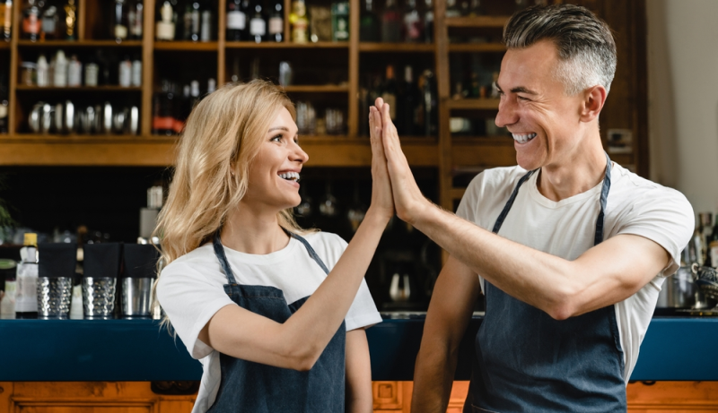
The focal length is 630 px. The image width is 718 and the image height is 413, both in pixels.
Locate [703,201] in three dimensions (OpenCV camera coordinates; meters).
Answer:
(1.53, -0.02, 2.82)

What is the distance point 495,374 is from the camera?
1256mm

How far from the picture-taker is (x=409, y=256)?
12.3 feet

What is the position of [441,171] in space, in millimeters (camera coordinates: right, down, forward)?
(447, -191, 3439)

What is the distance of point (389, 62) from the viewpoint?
3900 mm

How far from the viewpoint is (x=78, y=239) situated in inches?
146

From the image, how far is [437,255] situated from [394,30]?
139cm

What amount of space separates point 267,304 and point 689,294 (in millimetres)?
1290

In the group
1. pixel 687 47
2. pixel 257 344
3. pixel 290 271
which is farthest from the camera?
pixel 687 47

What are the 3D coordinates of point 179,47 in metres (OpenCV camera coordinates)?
(-1.04, -0.92, 3.65)

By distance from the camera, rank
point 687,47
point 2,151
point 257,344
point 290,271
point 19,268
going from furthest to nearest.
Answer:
point 2,151 → point 687,47 → point 19,268 → point 290,271 → point 257,344

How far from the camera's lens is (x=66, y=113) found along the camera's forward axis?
358 centimetres

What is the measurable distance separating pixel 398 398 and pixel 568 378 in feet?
2.32

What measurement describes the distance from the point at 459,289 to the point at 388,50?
8.35 ft

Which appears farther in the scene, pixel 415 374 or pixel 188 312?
pixel 415 374

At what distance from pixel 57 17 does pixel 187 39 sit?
2.60 ft

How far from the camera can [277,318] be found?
48.1 inches

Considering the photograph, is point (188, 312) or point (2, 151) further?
point (2, 151)

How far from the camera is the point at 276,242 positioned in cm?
136

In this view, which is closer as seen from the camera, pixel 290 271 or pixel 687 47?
pixel 290 271

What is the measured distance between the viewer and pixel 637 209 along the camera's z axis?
121cm

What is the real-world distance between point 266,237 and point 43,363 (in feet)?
2.13

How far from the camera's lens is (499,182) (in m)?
1.43
